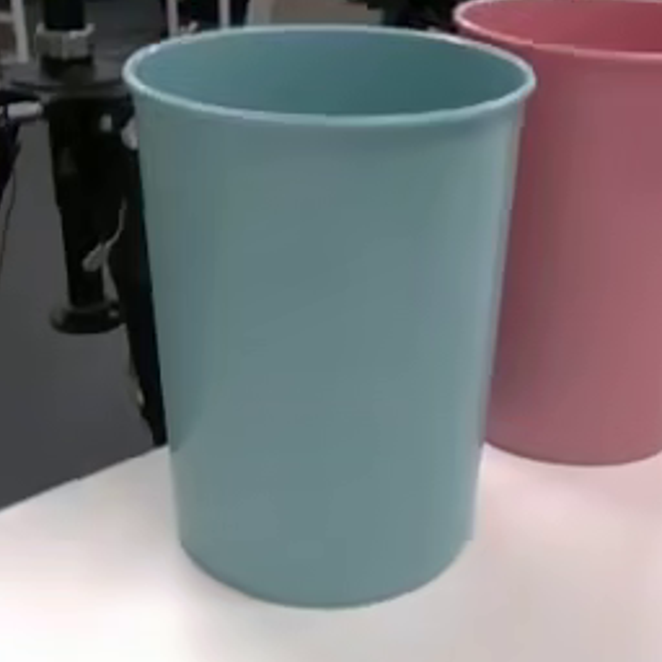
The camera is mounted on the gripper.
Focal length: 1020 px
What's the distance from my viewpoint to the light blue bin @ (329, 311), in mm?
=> About 376 millimetres from the camera.
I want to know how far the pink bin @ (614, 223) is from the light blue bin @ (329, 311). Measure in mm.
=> Looks like 176 millimetres.
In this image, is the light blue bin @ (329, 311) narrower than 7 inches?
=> Yes
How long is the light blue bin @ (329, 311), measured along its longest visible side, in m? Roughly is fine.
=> around 0.27 metres
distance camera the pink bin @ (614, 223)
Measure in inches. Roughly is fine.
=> Approximately 19 inches.
